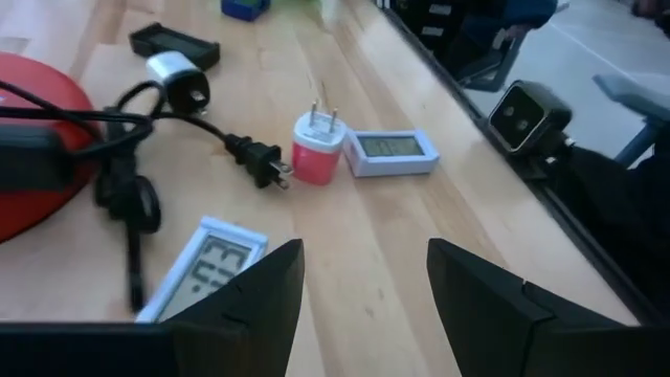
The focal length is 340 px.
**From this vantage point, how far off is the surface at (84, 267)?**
Roughly 15.2 centimeters.

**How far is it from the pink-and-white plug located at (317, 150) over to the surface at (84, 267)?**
Roughly 12.7 centimeters.

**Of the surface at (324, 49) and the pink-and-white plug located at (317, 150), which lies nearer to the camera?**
The pink-and-white plug located at (317, 150).

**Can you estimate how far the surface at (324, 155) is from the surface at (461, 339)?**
Roughly 13.4 centimeters.

